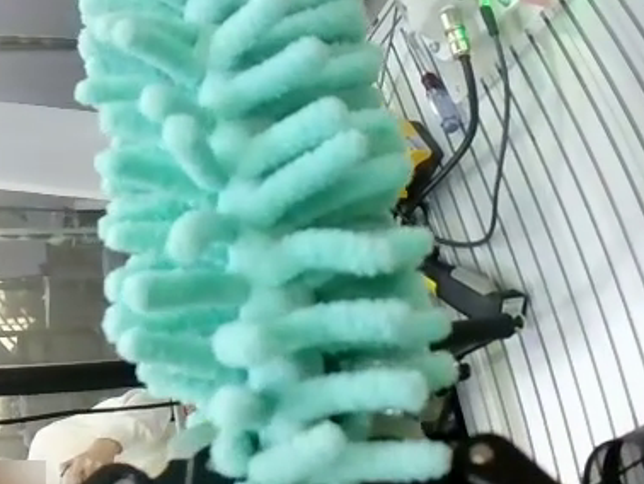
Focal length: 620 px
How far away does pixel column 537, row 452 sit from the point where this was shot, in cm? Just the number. 63.2
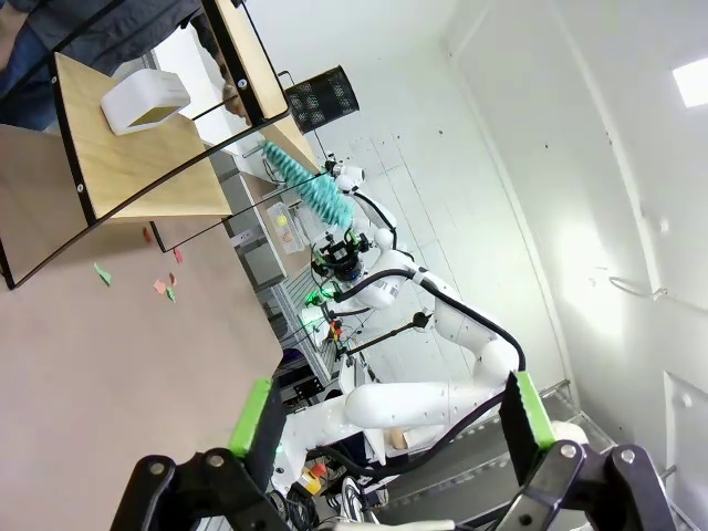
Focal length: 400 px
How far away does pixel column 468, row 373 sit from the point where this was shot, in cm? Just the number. 370.4
